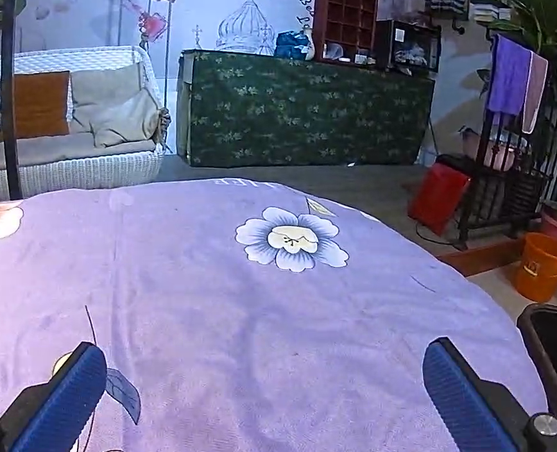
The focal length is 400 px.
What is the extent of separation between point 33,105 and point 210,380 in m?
1.806

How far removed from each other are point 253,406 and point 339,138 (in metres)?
2.579

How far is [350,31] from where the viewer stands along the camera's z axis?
276.5 cm

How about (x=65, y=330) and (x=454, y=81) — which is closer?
(x=65, y=330)

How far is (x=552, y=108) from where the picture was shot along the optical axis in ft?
6.247

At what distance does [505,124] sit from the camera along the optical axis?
153.1 centimetres

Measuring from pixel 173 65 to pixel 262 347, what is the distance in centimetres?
257.5

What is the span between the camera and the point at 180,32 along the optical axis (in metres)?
2.401

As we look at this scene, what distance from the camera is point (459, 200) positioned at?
1.729m

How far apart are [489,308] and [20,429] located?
424mm

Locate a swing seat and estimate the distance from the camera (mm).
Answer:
(51, 150), 1362 mm

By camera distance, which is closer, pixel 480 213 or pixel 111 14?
pixel 480 213

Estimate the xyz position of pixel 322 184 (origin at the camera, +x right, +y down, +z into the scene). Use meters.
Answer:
(0.261, -0.247, 2.320)

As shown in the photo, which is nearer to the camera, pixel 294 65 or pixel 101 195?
pixel 101 195

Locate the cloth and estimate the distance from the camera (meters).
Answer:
(265, 315), 0.364 meters

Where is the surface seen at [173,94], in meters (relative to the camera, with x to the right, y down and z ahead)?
(-0.724, -0.917, 2.566)

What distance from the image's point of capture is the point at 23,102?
150.9 centimetres

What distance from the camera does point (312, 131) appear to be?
259.2 cm

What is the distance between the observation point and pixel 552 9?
155.1 cm
